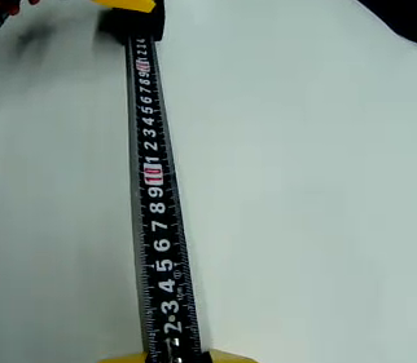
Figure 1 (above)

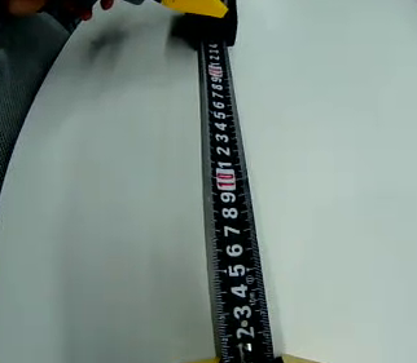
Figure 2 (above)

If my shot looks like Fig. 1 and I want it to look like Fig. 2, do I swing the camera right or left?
left
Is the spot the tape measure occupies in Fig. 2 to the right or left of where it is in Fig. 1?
right
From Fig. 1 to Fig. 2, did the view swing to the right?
no
